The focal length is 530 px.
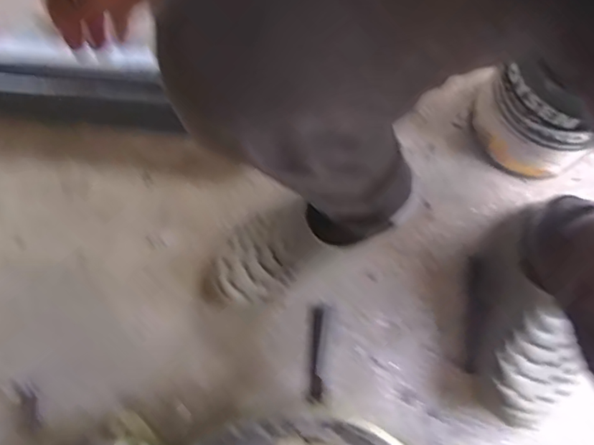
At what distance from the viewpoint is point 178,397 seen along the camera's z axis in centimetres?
64.3

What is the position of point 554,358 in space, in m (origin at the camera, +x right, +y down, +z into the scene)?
(0.299, 0.158, 0.621)

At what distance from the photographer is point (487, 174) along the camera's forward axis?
2.418 feet

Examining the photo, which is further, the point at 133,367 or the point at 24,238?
the point at 24,238

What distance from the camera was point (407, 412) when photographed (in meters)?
0.65

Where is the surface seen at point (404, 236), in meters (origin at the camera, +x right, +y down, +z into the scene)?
(0.147, 0.019, 0.732)

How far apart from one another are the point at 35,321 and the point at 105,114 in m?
0.29

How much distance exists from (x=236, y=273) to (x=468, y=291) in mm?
301

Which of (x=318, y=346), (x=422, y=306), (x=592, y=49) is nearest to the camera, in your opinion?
(x=592, y=49)

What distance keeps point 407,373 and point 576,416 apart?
0.677 feet

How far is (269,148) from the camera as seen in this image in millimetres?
278

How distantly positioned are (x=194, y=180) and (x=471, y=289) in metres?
0.40

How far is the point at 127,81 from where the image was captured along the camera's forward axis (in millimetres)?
724

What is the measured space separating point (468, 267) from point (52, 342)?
535 mm

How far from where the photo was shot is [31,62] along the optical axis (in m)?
0.72

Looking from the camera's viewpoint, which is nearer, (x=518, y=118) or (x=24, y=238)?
(x=518, y=118)

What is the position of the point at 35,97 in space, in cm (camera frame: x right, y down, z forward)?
(-35.4, -16.8, 72.4)

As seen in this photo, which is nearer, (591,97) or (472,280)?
(591,97)

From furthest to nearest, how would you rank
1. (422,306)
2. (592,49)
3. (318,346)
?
(422,306) → (318,346) → (592,49)

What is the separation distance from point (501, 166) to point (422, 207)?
0.12 metres

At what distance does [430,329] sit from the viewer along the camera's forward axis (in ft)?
2.24

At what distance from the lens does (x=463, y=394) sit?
0.64 m

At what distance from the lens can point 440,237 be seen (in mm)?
731
